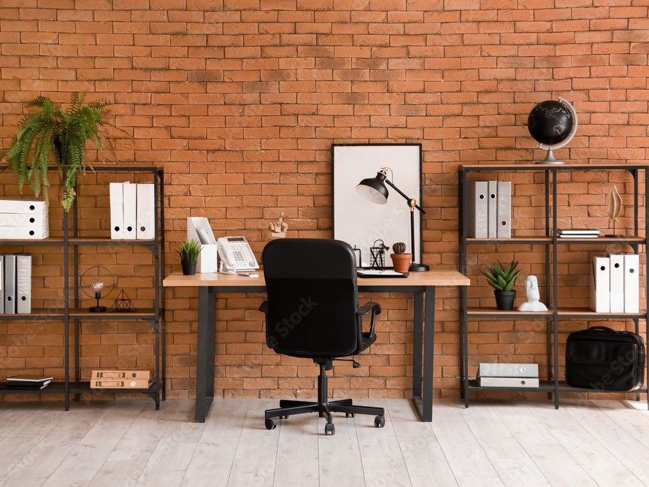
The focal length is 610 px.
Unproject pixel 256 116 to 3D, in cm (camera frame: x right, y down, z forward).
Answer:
(-47, -88, 422)

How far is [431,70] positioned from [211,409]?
2.75 meters

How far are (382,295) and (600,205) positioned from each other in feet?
5.35

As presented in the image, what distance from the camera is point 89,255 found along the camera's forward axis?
13.9 feet

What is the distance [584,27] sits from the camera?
13.8ft

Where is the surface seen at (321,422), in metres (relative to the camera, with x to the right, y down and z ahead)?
(-0.02, 1.10, 3.74)

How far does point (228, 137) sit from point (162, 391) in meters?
1.83

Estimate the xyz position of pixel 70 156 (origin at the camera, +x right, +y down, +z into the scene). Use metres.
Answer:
(-1.59, -0.54, 3.76)

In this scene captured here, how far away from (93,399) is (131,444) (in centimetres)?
96

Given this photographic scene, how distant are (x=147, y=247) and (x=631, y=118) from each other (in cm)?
347

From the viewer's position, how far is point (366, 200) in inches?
166

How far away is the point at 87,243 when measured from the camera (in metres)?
3.89

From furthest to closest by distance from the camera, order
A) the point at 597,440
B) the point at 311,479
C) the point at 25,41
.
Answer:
1. the point at 25,41
2. the point at 597,440
3. the point at 311,479

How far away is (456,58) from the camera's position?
13.9 feet

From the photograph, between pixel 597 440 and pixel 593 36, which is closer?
pixel 597 440

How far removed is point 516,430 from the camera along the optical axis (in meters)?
3.67

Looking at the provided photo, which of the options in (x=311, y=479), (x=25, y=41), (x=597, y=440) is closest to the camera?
(x=311, y=479)

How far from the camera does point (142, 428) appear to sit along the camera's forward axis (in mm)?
3663

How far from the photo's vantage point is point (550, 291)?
14.1ft

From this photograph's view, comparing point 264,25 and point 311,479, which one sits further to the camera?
point 264,25

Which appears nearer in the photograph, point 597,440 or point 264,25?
point 597,440

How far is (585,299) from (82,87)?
3.81 m

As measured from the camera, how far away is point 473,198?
13.3 feet
